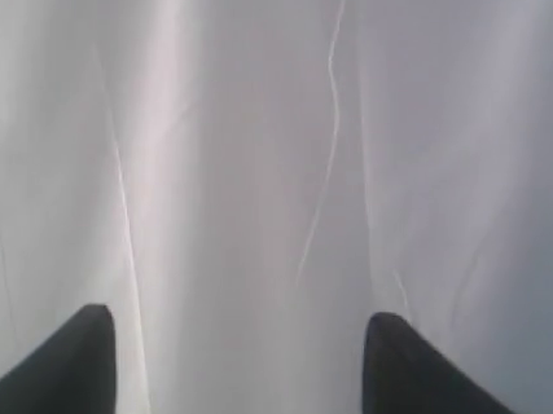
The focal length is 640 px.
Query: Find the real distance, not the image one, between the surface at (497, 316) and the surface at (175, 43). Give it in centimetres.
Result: 37.8
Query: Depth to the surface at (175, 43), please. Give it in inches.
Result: 21.4
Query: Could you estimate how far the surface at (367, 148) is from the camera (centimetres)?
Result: 55.5
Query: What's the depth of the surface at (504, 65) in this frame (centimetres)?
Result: 51.6
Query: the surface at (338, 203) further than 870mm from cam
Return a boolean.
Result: false
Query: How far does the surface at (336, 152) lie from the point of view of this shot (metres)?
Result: 0.560
